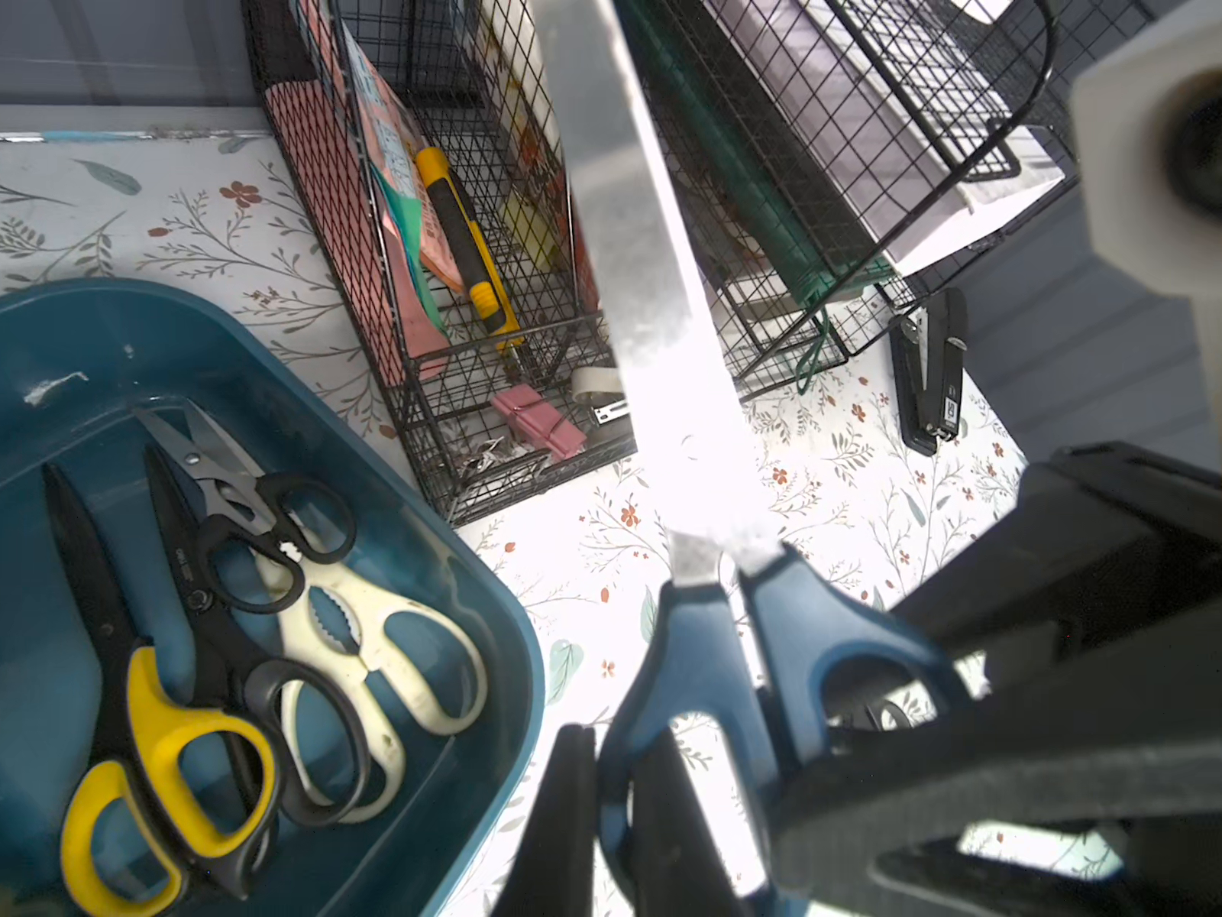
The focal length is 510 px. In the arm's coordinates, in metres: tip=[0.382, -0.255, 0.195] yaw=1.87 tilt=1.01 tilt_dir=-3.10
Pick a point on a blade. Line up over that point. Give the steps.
Blade: at (76, 539)
Spot straight below the gripper: (471, 750)
Gap right in the image ≈ -0.165 m
Gap up in the image ≈ 0.071 m
Image right, in the arm's axes = (cos(yaw), sin(yaw)) = (cos(1.87), sin(1.87)) = (-0.295, 0.956)
Image up, in the arm's axes = (-sin(yaw), cos(yaw)) = (-0.956, -0.295)
Move = gap right × image right + gap up × image up = -0.165 × (-0.295, 0.956) + 0.071 × (-0.956, -0.295) = (-0.019, -0.179) m
Goal = tip + move = (0.382, -0.255) + (-0.019, -0.179) = (0.363, -0.434) m
Distance to move = √((-0.019)² + (-0.179)²) = 0.180 m
Already lined up (within 0.02 m)? 0.180 ≥ 0.02, so no
